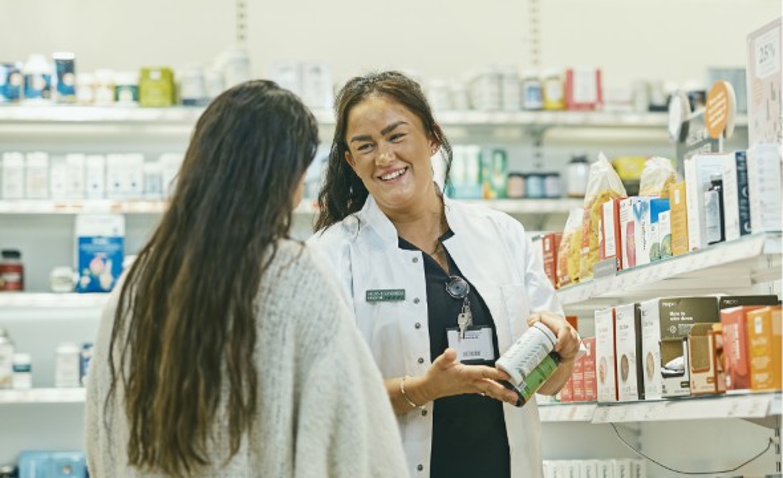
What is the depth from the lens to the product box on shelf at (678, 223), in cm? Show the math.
Edges: (677, 181), (680, 254)
Real size across the line of sight ≈ 16.0 cm
Size in the image = √((680 - 677)² + (254 - 181)²) = 73 px
Focal length ≈ 1200 px
Distance = focal length · real size / size in the image = 1200 · 16.0 / 73 = 263.0 cm
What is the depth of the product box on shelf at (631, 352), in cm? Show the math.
Edges: (627, 304), (631, 400)
Real size across the line of sight ≈ 23.5 cm
Size in the image = √((631 - 627)² + (400 - 304)²) = 96 px
Distance = focal length · real size / size in the image = 1200 · 23.5 / 96 = 293.8 cm
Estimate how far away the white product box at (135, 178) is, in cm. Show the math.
Edges: (134, 153), (134, 197)
Real size across the line of sight ≈ 19.2 cm
Size in the image = 197 - 153 = 44 px
Distance = focal length · real size / size in the image = 1200 · 19.2 / 44 = 523.6 cm
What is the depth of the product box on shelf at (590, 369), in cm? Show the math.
Edges: (588, 337), (590, 401)
Real size across the line of sight ≈ 17.4 cm
Size in the image = √((590 - 588)² + (401 - 337)²) = 64 px
Distance = focal length · real size / size in the image = 1200 · 17.4 / 64 = 326.2 cm
